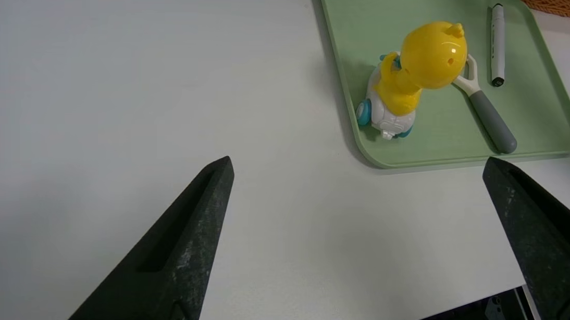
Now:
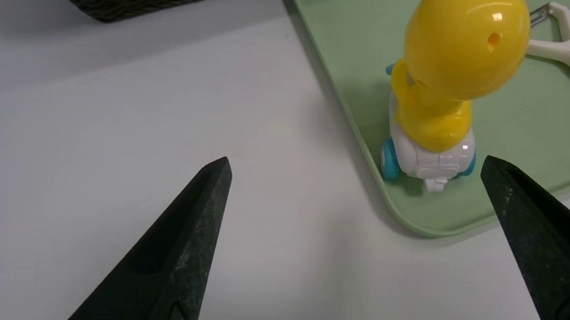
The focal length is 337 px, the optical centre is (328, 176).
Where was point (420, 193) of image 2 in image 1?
[374, 139]
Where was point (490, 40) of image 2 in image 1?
[448, 61]
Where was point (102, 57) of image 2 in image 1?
out of view
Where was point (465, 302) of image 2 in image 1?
[385, 207]
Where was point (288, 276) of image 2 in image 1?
[286, 166]
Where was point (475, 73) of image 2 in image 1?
[437, 74]
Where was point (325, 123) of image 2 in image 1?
[324, 77]
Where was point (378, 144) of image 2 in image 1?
[354, 102]
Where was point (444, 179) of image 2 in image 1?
[393, 133]
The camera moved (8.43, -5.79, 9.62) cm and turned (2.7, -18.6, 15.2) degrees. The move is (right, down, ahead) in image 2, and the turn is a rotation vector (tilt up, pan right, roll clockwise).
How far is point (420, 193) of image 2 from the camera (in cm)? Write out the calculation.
Match in image 1: (374, 139)
Lens distortion: small
Without the rotation = (374, 139) rotated by (-2.7, 18.6, -15.2) degrees = (482, 125)
Parallax in y = 125 - 193 = -68 px
Pixels from centre = 125 - 176 = -51 px
Depth = (focal length * move down - pixels from centre * move ahead) / parallax = (337 * (-5.79) - (-51) * 9.62) / (-68) = (-1951.23 - (-490.62)) / (-68) = -1460.61 / (-68) = 21.5 cm
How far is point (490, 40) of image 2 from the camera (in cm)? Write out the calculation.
Match in image 1: (448, 61)
Lens distortion: small
Without the rotation = (448, 61) rotated by (-2.7, 18.6, -15.2) degrees = (546, 13)
Parallax in x = 546 - 490 = 56 px
Pixels from centre = 546 - 328 = 218 px
Depth = (focal length * move right - pixels from centre * move ahead) / parallax = (337 * 8.43 - 218 * 9.62) / 56 = (2840.91 - 2097.16) / 56 = 743.75 / 56 = 13.3 cm
